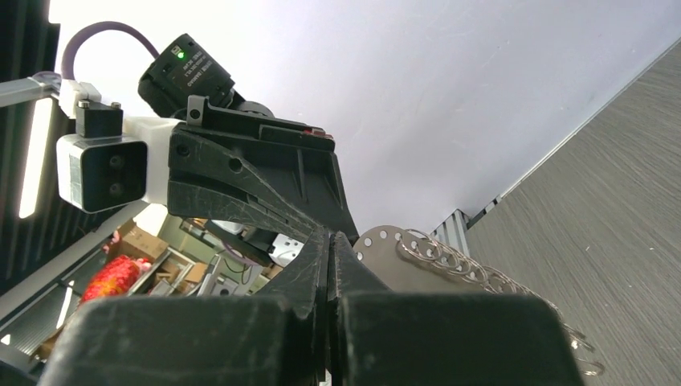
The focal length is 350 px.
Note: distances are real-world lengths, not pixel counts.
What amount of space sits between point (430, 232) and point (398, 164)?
0.189 meters

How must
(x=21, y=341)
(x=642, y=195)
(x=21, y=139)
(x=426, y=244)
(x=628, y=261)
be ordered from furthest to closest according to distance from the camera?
(x=21, y=341)
(x=21, y=139)
(x=642, y=195)
(x=628, y=261)
(x=426, y=244)

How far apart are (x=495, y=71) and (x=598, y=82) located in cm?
17.9

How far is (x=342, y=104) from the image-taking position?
2.309ft

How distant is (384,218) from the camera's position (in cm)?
82.1

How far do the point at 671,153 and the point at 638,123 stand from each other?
0.087 m

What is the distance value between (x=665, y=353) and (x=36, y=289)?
14.547 feet

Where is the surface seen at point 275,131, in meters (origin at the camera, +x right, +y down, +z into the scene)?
(-0.039, -0.042, 0.221)

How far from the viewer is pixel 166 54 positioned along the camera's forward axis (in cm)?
25.9

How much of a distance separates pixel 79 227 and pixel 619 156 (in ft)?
15.004

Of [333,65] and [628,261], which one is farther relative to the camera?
[333,65]

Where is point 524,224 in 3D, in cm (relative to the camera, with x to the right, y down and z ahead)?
(30.2, 4.4, 55.2)

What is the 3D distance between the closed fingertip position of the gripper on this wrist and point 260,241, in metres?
0.432

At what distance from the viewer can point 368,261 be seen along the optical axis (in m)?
0.167

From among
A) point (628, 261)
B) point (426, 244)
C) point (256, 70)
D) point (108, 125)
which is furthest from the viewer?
point (256, 70)

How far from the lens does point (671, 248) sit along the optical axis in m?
0.342

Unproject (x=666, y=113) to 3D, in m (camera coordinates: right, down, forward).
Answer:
(0.420, -0.106, 0.437)

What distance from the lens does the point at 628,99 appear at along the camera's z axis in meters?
0.508

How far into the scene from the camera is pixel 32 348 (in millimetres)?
3043

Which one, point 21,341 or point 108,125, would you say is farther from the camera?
point 21,341

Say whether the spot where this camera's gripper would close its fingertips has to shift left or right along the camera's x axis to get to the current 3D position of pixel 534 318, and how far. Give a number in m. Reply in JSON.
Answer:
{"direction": "right", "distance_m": 0.022}

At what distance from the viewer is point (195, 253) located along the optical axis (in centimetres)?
413.4

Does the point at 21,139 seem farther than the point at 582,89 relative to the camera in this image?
Yes

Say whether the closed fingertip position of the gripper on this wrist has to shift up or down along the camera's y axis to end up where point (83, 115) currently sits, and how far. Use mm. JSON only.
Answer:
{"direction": "up", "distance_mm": 64}

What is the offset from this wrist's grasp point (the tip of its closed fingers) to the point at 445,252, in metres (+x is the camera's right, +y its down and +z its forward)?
(0.055, 0.008, 0.016)

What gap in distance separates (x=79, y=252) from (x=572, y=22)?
14.918 feet

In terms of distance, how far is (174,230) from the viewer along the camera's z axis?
422.8cm
